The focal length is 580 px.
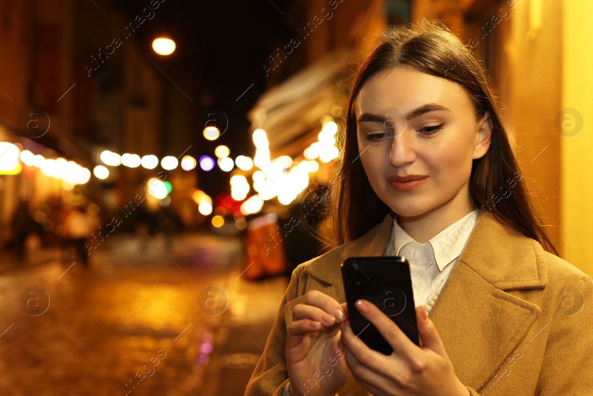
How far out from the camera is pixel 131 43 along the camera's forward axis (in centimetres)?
4312

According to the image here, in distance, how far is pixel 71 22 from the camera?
29264 millimetres

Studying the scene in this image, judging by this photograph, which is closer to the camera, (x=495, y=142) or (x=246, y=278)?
(x=495, y=142)

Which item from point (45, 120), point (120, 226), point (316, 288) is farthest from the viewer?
point (120, 226)

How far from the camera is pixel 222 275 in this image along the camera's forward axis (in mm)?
16535

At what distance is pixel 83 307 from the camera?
421 inches

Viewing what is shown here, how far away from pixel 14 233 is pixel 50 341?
12.4 metres

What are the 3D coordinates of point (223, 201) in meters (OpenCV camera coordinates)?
(-8.25, 0.44, 65.97)

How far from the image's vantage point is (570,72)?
488 centimetres

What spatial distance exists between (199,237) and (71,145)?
14762mm

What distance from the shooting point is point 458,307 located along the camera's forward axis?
166 centimetres

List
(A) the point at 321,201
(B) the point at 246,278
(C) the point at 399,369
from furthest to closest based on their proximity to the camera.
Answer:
(B) the point at 246,278 > (A) the point at 321,201 > (C) the point at 399,369

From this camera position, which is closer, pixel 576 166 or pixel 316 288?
pixel 316 288

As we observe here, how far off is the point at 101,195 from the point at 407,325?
1501 inches

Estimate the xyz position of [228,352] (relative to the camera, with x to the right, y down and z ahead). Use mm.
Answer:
(-909, 2068, 7793)

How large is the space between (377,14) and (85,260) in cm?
1208

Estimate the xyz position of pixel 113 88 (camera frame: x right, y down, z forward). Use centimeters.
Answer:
(-1283, -764, 4129)

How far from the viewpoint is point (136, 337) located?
8.40m

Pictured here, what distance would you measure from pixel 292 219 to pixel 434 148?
685cm

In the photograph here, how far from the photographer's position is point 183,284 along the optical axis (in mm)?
14550

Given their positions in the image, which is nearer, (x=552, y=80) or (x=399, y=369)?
(x=399, y=369)

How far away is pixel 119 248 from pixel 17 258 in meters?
9.14

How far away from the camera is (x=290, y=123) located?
11.7 meters
